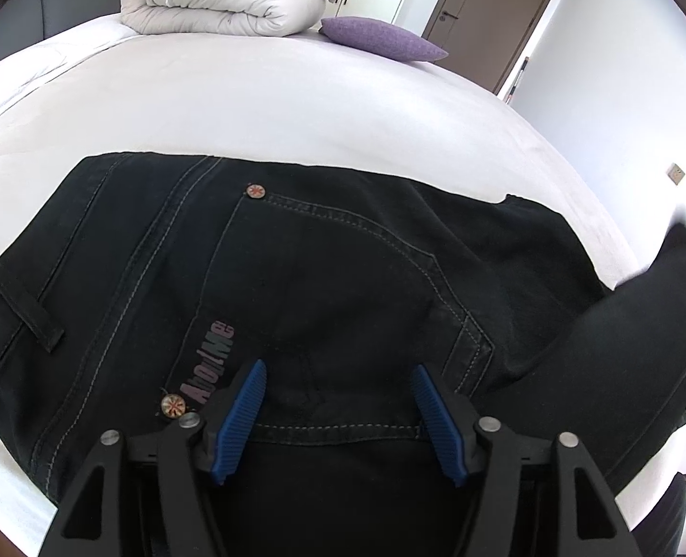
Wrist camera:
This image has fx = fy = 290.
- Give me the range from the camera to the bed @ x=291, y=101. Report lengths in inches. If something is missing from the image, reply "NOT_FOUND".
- 11.9 inches
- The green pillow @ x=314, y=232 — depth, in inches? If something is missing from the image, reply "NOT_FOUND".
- NOT_FOUND
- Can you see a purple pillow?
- yes
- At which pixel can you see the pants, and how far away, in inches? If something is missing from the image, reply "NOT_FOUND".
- x=320, y=287, 5.4 inches
